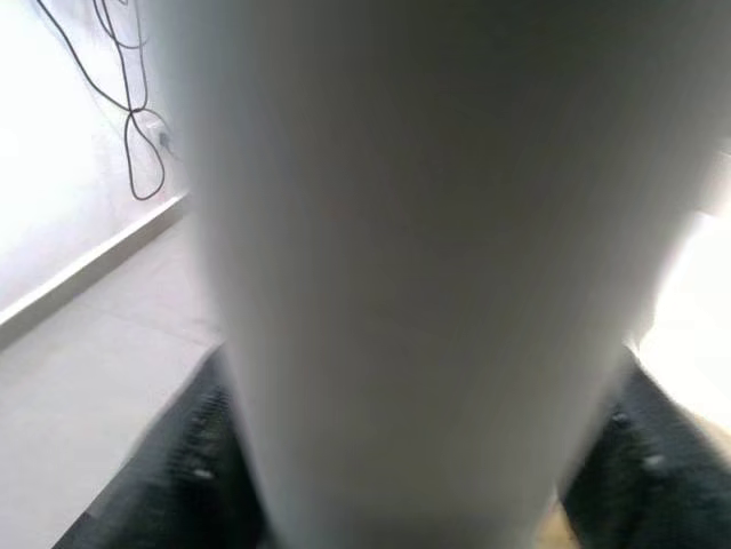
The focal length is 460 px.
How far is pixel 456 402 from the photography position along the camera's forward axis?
0.162ft

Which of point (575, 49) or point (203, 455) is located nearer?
point (575, 49)

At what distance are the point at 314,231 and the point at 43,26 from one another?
4.132 ft

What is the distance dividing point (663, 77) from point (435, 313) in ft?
0.087

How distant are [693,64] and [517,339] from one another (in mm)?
27

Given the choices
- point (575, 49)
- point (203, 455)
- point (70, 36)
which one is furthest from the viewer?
point (70, 36)

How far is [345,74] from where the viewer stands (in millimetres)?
36

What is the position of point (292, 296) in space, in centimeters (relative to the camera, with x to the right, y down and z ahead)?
(-0.7, 0.3, 4.6)

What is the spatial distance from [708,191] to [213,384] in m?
0.062

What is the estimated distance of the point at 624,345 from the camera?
52 mm

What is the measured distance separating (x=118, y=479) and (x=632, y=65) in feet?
0.231

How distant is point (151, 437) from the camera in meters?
0.061

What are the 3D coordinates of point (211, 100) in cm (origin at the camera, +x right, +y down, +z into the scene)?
(-1.3, -1.5, 4.0)

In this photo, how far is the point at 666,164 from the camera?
0.129 ft

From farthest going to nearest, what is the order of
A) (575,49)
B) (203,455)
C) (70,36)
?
(70,36)
(203,455)
(575,49)

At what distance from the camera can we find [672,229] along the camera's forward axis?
4.4cm

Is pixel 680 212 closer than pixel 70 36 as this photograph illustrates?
Yes

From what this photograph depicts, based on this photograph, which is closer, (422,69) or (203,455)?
(422,69)

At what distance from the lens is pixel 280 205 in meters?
0.042

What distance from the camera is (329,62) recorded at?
3.6 centimetres

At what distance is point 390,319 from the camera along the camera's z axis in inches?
1.77

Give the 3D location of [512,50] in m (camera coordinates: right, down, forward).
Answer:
(0.011, -0.016, 0.034)
